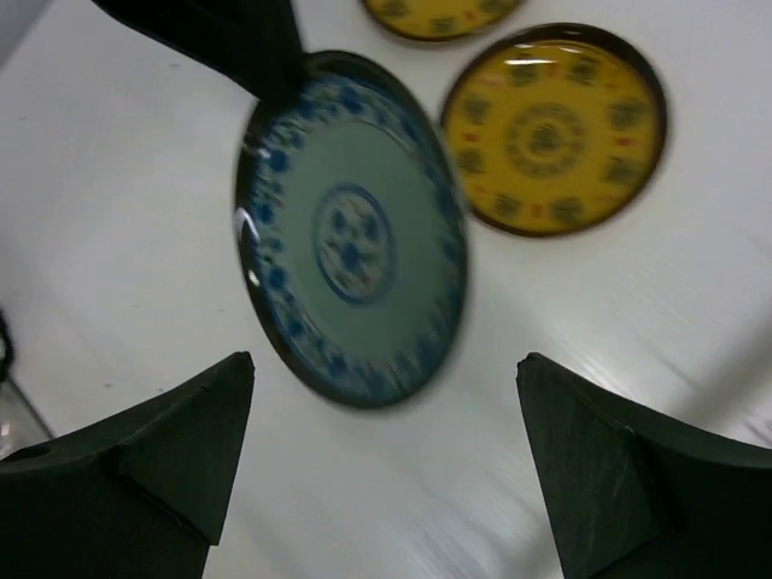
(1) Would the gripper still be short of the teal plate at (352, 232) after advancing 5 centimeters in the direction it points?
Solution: Yes
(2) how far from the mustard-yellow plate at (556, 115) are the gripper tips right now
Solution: 0.259 meters from the fingertips.
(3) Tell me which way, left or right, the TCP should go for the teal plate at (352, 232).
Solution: It's left for the teal plate at (352, 232).
